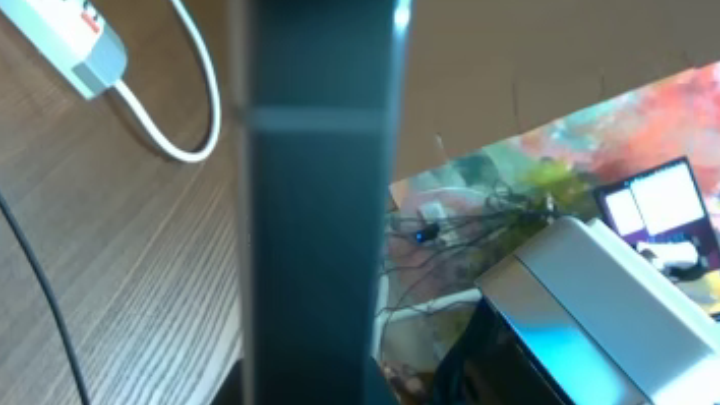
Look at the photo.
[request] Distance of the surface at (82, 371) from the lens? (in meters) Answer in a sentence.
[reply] The depth is 0.42 meters.
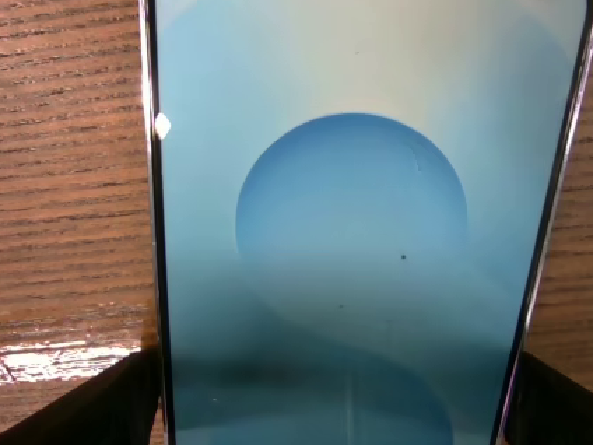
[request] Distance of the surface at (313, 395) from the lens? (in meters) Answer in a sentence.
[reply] The depth is 0.09 meters.
